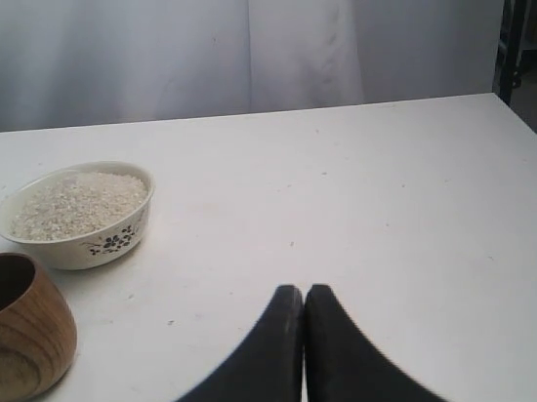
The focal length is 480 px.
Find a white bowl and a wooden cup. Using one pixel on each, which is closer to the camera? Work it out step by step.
White bowl: pixel (77, 239), depth ~ 36.8 cm
Wooden cup: pixel (23, 333), depth ~ 28.1 cm
Depths: 28.1 < 36.8
Closer to the camera: wooden cup
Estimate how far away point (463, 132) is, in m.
0.590
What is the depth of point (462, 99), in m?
0.673
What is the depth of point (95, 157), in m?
0.594
